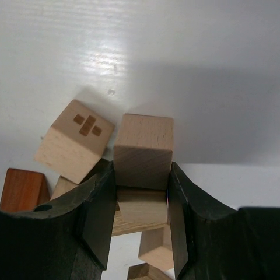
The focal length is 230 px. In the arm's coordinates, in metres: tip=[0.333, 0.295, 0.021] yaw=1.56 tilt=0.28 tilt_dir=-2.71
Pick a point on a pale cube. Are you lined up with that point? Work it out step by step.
Pale cube: at (143, 146)
Where the gripper would land: (142, 167)
Gap right in the picture ≈ 0.005 m
Gap up in the picture ≈ 0.032 m
Picture right, in the arm's axes = (cos(yaw), sin(yaw)) = (cos(1.56), sin(1.56)) = (0.011, 1.000)
Picture up, in the arm's axes = (-sin(yaw), cos(yaw)) = (-1.000, 0.011)
Move = gap right × picture right + gap up × picture up = 0.005 × (0.011, 1.000) + 0.032 × (-1.000, 0.011) = (-0.032, 0.005) m
Target = tip + move = (0.333, 0.295) + (-0.032, 0.005) = (0.301, 0.300) m
Distance to move = √((-0.032)² + 0.005²) = 0.032 m
Lined up (within 0.02 m)? 0.032 ≥ 0.02, so no
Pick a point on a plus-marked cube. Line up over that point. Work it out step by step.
Plus-marked cube: at (75, 140)
Where the gripper would land: (142, 167)
Gap right in the picture ≈ -0.030 m
Gap up in the picture ≈ 0.035 m
Picture right, in the arm's axes = (cos(yaw), sin(yaw)) = (cos(1.56), sin(1.56)) = (0.011, 1.000)
Picture up, in the arm's axes = (-sin(yaw), cos(yaw)) = (-1.000, 0.011)
Move = gap right × picture right + gap up × picture up = -0.030 × (0.011, 1.000) + 0.035 × (-1.000, 0.011) = (-0.035, -0.030) m
Target = tip + move = (0.333, 0.295) + (-0.035, -0.030) = (0.298, 0.265) m
Distance to move = √((-0.035)² + (-0.030)²) = 0.046 m
Lined up before moving (within 0.02 m)? 0.046 ≥ 0.02, so no
